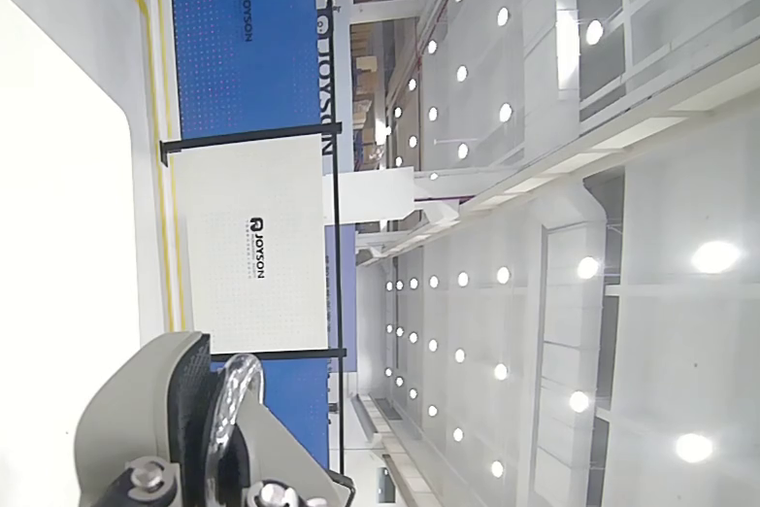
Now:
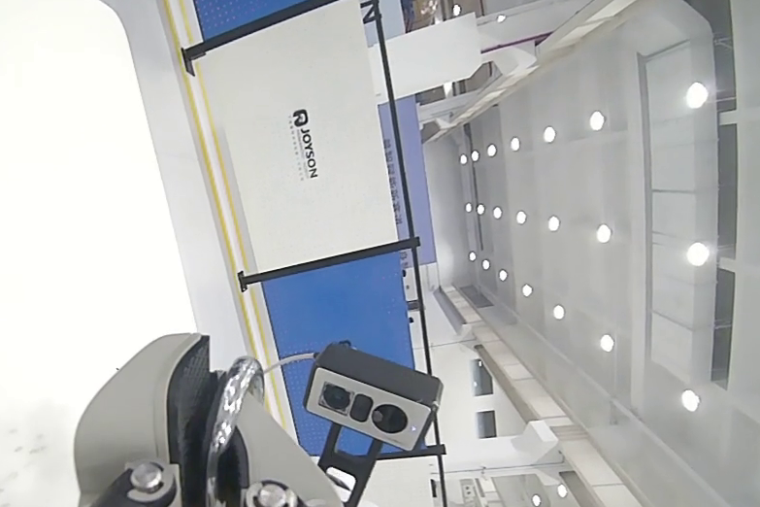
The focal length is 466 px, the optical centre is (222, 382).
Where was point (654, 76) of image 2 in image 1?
[554, 246]
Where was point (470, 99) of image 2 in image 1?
[400, 237]
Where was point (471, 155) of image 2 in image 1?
[396, 284]
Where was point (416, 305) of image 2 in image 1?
[336, 408]
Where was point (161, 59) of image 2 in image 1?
[141, 147]
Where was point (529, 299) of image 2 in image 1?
[434, 419]
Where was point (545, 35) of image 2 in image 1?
[469, 197]
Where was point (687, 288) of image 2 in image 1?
[568, 430]
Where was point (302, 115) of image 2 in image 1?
[258, 222]
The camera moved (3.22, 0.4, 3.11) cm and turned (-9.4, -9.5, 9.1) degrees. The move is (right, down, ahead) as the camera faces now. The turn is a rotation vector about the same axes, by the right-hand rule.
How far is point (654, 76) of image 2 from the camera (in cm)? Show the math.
Match in image 1: (554, 246)
Lens distortion: too large to triangulate
Estimated depth: about 393.4 cm
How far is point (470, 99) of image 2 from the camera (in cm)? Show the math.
Match in image 1: (400, 237)
Lens distortion: too large to triangulate
Estimated depth: about 576.5 cm
